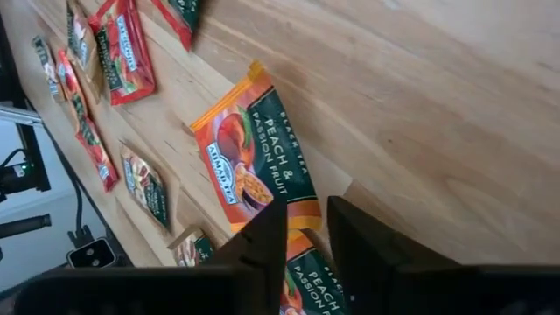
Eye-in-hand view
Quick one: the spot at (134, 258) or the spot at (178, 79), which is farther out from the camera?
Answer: The spot at (134, 258).
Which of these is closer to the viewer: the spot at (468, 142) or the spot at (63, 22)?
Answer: The spot at (468, 142).
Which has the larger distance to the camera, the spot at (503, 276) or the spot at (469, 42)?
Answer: The spot at (469, 42).
